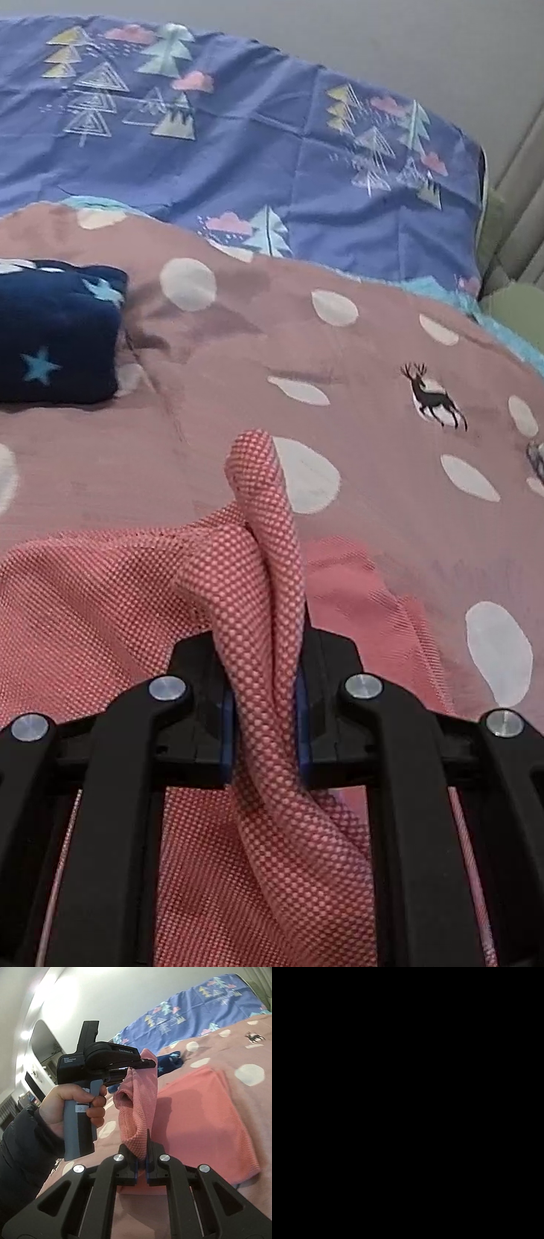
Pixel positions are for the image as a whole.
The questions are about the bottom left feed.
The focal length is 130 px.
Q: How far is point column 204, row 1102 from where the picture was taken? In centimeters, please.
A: 21.1 centimeters
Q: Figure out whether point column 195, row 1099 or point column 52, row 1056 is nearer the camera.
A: point column 195, row 1099
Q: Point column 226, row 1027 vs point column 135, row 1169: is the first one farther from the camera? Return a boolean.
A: true
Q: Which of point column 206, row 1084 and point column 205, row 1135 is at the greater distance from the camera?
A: point column 206, row 1084
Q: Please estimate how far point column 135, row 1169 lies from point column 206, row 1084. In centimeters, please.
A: 23.2 centimeters
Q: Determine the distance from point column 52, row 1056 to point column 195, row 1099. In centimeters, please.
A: 431.5 centimeters
